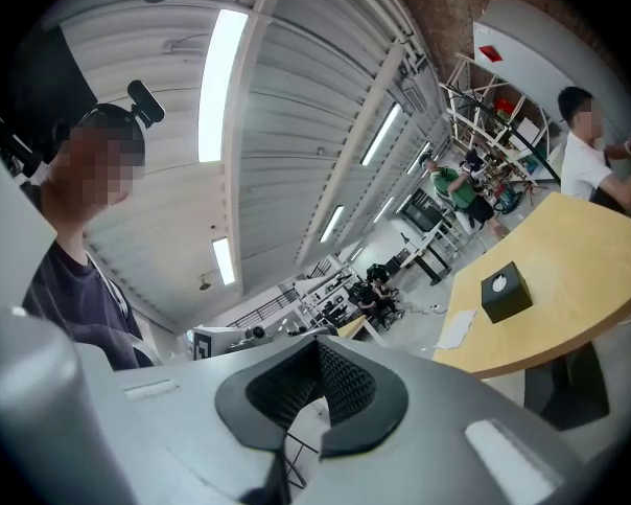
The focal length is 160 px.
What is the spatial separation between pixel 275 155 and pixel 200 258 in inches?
78.57

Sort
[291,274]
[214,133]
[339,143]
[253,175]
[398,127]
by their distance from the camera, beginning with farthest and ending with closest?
1. [291,274]
2. [398,127]
3. [339,143]
4. [253,175]
5. [214,133]

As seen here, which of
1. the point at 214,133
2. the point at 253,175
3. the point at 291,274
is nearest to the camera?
the point at 214,133

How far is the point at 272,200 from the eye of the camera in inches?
98.29

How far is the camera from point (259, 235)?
2949 mm

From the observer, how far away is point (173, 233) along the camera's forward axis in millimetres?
1659

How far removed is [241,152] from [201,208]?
33.99 inches

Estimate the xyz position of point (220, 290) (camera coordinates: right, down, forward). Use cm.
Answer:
(-222.1, 87.6, 333.8)

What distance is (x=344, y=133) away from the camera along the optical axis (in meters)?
2.282

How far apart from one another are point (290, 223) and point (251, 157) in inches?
68.35

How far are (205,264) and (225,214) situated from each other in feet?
3.459

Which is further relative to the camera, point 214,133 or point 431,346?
point 431,346

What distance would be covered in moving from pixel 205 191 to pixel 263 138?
94.5 cm

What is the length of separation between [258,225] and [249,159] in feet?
4.032

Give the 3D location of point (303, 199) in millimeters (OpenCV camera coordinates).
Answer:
(-235, -1042, 2998)

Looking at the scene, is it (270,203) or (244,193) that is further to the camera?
(270,203)

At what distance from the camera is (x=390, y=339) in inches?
94.05

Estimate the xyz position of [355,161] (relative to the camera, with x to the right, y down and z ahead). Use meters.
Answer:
(0.853, -1.940, 3.056)

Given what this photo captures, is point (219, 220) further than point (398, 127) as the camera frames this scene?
No

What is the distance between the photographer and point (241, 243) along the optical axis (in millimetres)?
2766

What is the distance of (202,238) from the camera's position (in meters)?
2.055

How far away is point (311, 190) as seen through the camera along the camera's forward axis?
2.960 metres

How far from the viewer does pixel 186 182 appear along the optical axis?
137.0 centimetres
